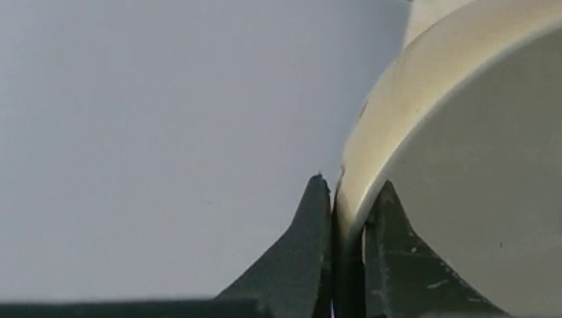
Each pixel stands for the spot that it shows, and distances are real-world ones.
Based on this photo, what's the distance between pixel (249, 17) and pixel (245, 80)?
5.3 centimeters
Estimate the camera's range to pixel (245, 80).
51.3 centimeters
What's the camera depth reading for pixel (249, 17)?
50.9 centimeters
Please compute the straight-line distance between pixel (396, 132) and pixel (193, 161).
40.8 centimeters
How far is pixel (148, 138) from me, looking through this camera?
49.3 centimeters
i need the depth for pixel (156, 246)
50.3 centimeters
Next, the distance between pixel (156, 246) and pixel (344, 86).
20.8 centimeters
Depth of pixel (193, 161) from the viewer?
50.6 centimeters
